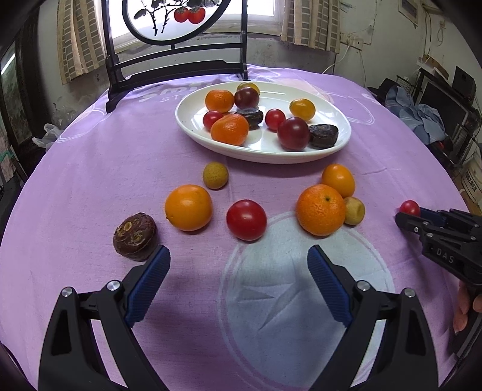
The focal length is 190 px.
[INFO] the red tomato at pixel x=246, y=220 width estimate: 0.030 meters
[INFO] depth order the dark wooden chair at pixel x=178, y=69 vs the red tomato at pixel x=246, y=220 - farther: The dark wooden chair
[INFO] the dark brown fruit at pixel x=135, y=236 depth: 0.124 meters
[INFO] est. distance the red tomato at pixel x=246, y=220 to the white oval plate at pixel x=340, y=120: 0.227 meters
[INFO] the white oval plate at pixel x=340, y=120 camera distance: 0.236 meters
